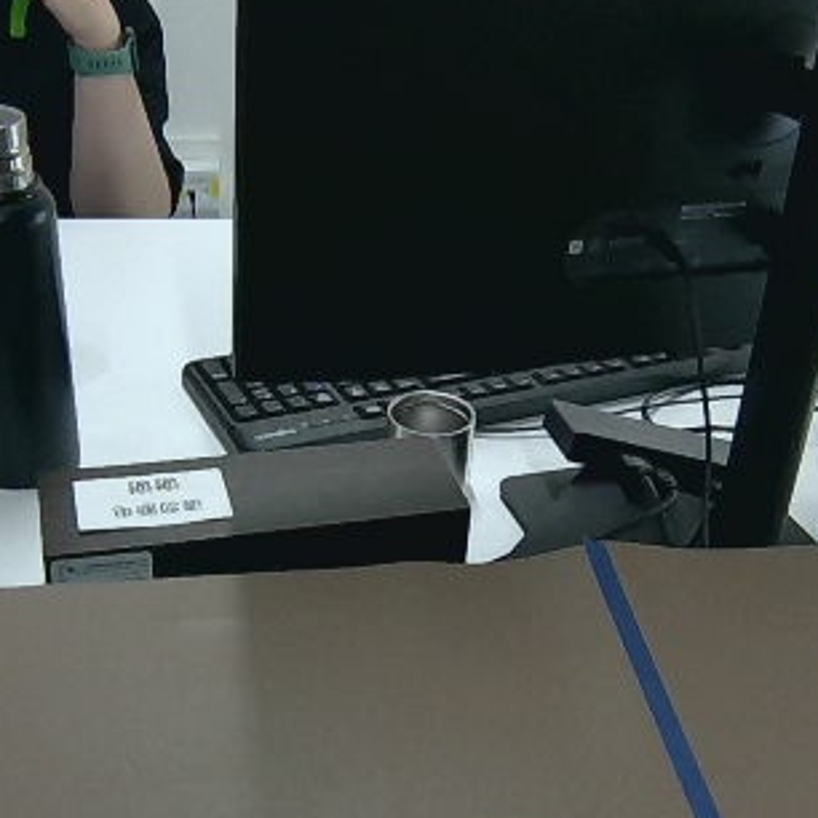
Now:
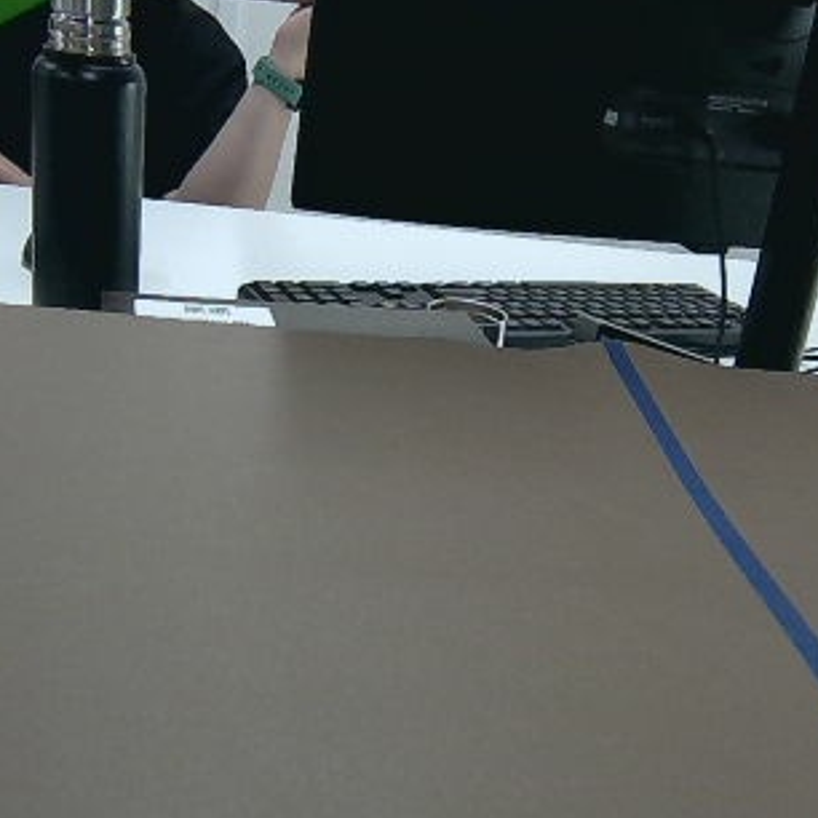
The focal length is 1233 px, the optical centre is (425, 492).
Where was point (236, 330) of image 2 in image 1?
[190, 586]
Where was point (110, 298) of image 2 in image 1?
[50, 481]
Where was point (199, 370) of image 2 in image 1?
[155, 676]
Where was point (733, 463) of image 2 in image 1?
[737, 742]
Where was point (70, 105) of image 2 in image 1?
out of view
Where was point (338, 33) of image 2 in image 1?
[267, 207]
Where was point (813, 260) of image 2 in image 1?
[803, 396]
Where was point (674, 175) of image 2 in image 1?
[648, 290]
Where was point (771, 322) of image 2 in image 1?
[759, 457]
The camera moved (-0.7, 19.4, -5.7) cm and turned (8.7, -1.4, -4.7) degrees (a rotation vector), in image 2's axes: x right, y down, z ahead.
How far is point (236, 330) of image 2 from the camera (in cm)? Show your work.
Same point in image 1: (190, 586)
Lens distortion: small
Corrected for the turn = (190, 586) rotated by (-8.7, 1.4, 4.7) degrees = (201, 758)
Parallax in y = 758 - 330 = 428 px
Pixels from centre = 758 - 492 = 266 px
Depth = (focal length * move down - pixels from centre * move ahead) / parallax = (1233 * 19.4 - 266 * (-5.7)) / 428 = (23920.2 - (-1516.2)) / 428 = 25436.4 / 428 = 59.4 cm
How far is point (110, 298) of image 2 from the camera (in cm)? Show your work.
Same point in image 1: (50, 481)
Lens distortion: small
Corrected for the turn = (50, 481) rotated by (-8.7, 1.4, 4.7) degrees = (74, 639)
Parallax in y = 639 - 298 = 341 px
Pixels from centre = 639 - 492 = 147 px
Depth = (focal length * move down - pixels from centre * move ahead) / parallax = (1233 * 19.4 - 147 * (-5.7)) / 341 = (23920.2 - (-837.9)) / 341 = 24758.1 / 341 = 72.6 cm
